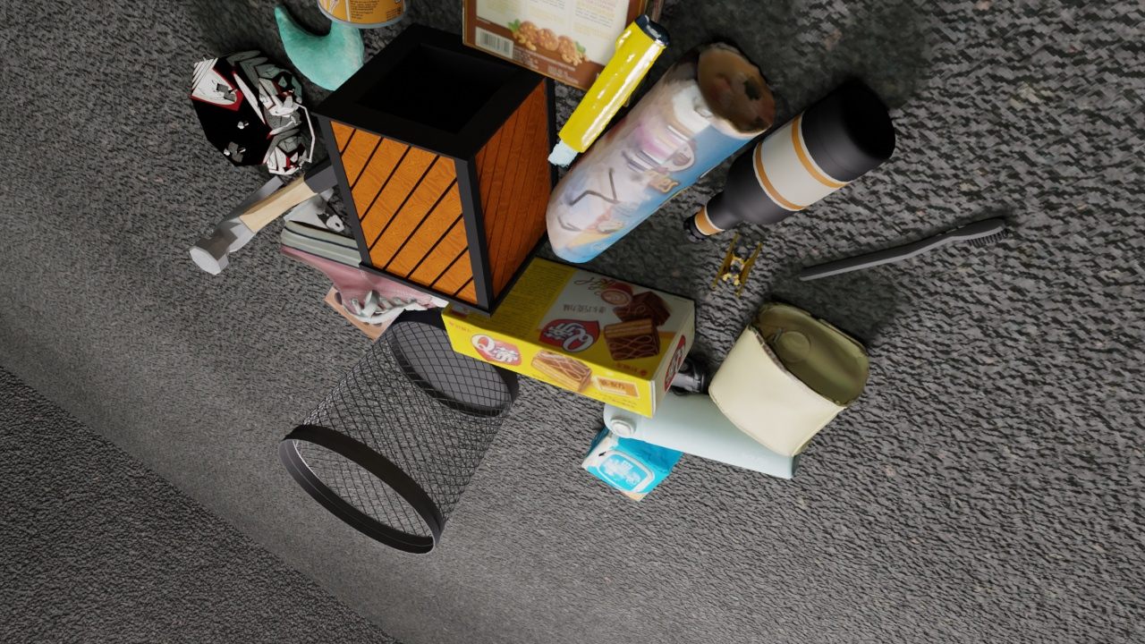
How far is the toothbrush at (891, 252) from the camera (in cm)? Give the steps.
Opposite edges: (797, 277), (1006, 223)
Real span across the line of sight: about 16.7 cm
Span in pixels = sqrt((1006 - 797)^2 + (277 - 223)^2) = 216 px
Focal length: about 820 px
Distance = focal length * real span / span in pixels = 820 * 16.7 / 216 = 63.4 cm
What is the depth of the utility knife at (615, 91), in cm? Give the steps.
Opposite edges: (656, 22), (555, 165)
Real span across the line of sight: about 12.9 cm
Span in pixels = sqrt((656 - 555)^2 + (165 - 22)^2) = 175 px
Distance = focal length * real span / span in pixels = 820 * 12.9 / 175 = 60.4 cm
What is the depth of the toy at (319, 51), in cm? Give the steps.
Opposite edges: (278, 32), (363, 58)
Real span across the line of sight: about 8.1 cm
Span in pixels = sqrt((363 - 278)^2 + (58 - 32)^2) = 89 px
Distance = focal length * real span / span in pixels = 820 * 8.1 / 89 = 74.6 cm
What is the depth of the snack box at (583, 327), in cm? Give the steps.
Opposite edges: (443, 308), (671, 384)
Real span across the line of sight: about 24.0 cm
Span in pixels = sqrt((671 - 443)^2 + (384 - 308)^2) = 240 px
Distance = focal length * real span / span in pixels = 820 * 24.0 / 240 = 82.0 cm
